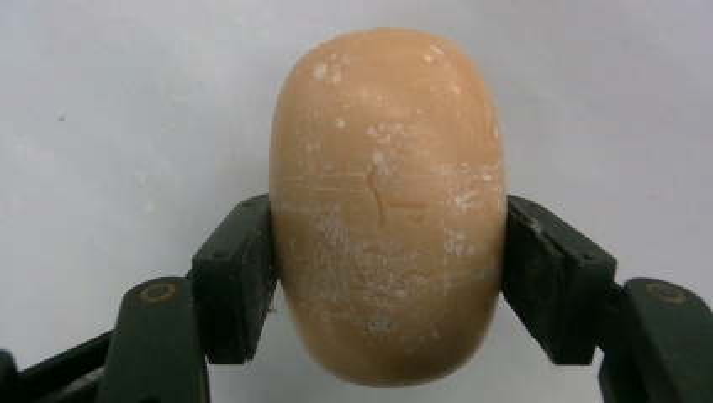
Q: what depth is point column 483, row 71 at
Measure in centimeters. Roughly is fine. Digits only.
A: 13
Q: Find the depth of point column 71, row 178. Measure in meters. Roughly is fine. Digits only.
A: 0.13
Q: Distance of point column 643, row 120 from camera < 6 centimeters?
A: No
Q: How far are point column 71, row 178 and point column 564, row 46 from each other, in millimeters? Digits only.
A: 179
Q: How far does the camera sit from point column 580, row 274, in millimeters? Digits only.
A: 67
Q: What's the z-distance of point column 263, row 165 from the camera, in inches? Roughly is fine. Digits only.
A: 5
